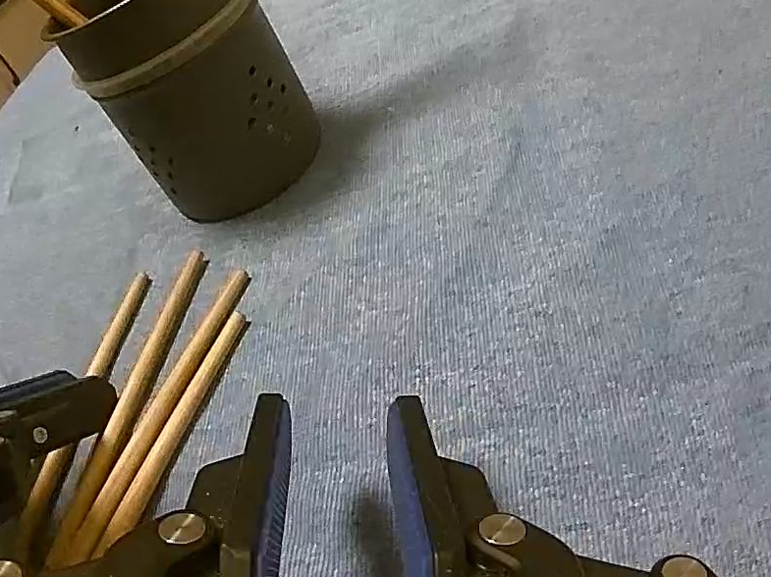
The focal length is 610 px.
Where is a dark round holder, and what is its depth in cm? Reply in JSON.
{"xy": [183, 63], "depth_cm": 19.2}
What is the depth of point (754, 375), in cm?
11.8
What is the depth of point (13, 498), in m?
0.124
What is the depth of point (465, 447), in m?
0.141
